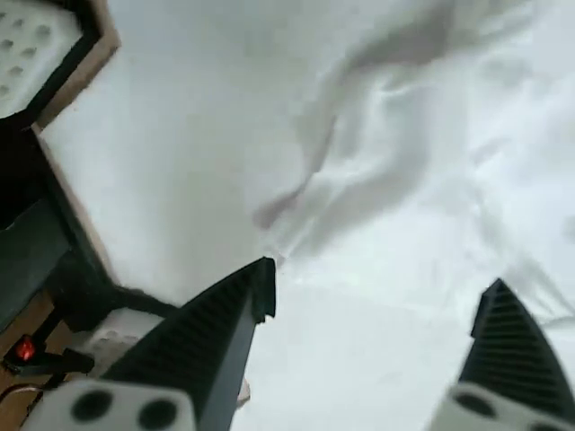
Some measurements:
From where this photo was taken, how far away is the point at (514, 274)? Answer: 21.8 centimetres
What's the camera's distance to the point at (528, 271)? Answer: 21.6 centimetres
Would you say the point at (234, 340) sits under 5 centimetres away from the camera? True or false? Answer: False
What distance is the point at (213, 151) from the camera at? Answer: 19.3 centimetres
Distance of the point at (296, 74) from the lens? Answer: 17.4 centimetres
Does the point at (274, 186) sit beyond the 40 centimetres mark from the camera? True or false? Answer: False
